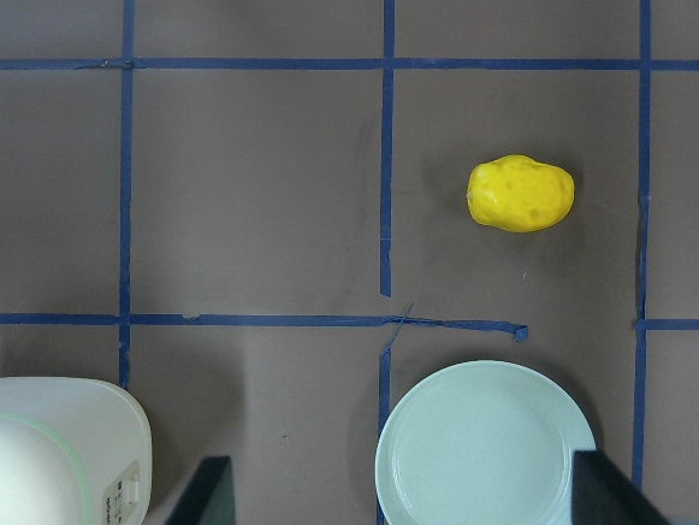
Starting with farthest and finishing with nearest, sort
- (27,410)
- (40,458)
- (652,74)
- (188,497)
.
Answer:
(652,74) → (27,410) → (40,458) → (188,497)

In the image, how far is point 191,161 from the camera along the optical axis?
1.721ft

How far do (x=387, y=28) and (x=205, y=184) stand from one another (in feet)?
0.735

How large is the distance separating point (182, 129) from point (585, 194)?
0.380 m

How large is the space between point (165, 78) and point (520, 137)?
0.335 m

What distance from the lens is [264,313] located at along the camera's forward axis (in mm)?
526

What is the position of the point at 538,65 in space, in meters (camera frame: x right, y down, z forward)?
(0.175, -0.182, 0.510)

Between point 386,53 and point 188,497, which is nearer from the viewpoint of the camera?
point 188,497

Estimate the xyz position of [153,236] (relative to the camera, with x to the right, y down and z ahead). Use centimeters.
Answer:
(-18.5, -2.4, 52.8)

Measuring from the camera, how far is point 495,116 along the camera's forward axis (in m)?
0.512

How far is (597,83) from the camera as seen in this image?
50.8 centimetres

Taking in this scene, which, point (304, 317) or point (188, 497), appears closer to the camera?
point (188, 497)

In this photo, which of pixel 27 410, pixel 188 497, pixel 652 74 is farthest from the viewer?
pixel 652 74

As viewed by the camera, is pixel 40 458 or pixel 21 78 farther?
pixel 21 78

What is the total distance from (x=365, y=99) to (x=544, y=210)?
192 millimetres

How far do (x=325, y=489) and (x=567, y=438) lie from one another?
230mm

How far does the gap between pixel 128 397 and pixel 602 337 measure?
1.433 feet

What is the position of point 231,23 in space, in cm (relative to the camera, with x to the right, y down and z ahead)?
(-11.0, -22.3, 51.9)

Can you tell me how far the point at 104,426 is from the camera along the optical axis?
43.7 centimetres

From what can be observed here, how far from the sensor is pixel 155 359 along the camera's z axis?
531mm

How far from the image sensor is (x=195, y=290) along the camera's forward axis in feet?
1.732

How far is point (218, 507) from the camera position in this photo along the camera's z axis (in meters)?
0.131

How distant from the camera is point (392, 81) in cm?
51.5
